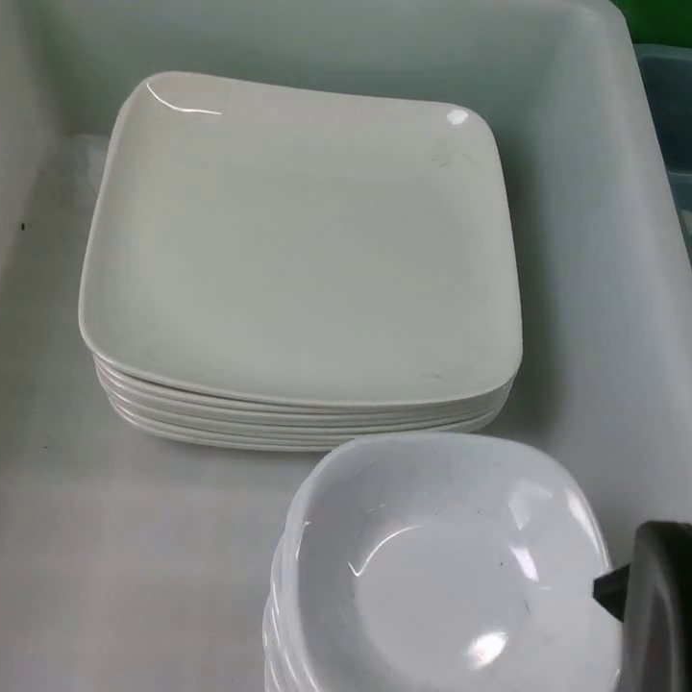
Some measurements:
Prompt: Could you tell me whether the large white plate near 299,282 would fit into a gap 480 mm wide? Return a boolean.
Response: true

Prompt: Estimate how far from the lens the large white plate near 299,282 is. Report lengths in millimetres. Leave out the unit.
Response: 483

